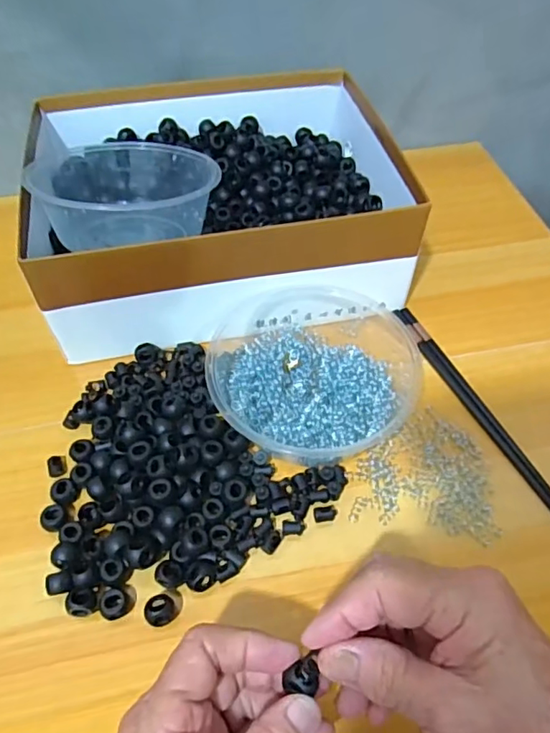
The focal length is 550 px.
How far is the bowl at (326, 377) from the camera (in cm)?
41.2
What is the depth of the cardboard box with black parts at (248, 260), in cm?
49.1
